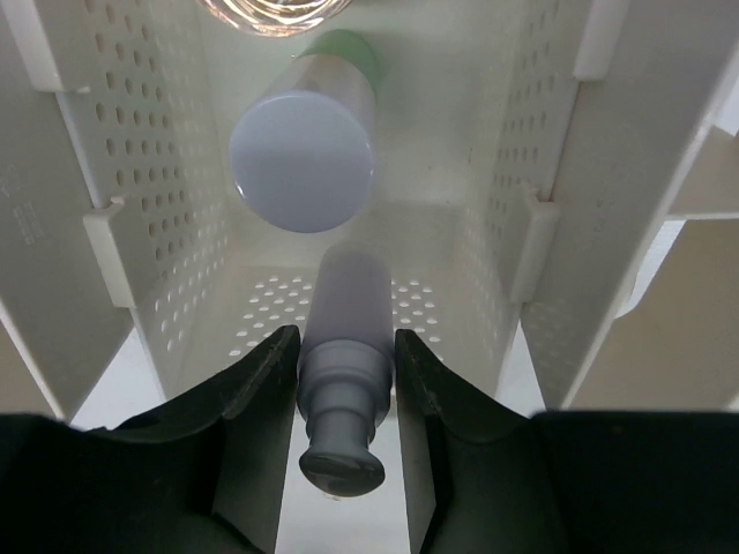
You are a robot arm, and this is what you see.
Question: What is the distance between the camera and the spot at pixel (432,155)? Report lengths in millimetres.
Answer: Roughly 207 mm.

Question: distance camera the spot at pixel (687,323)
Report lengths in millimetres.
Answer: The spot at pixel (687,323) sits about 115 mm away.

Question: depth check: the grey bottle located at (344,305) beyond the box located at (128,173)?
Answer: yes

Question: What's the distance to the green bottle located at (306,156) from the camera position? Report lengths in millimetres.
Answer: It's about 88 mm away.

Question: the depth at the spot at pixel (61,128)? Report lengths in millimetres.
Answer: 102 mm from the camera.

